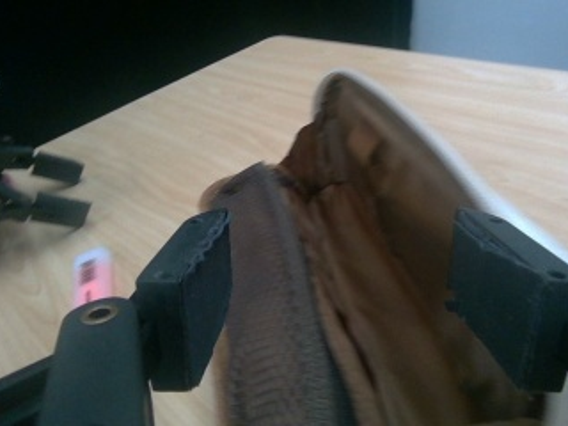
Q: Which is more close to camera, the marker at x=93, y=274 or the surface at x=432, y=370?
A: The surface at x=432, y=370.
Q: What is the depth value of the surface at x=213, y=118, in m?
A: 0.462 meters.
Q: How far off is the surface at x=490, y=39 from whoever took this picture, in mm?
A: 1579 millimeters.
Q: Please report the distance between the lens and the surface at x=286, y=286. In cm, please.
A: 17.0 centimeters.
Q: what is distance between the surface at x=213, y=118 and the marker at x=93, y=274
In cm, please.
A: 25.0 centimeters.
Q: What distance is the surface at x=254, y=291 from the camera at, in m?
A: 0.178 meters.
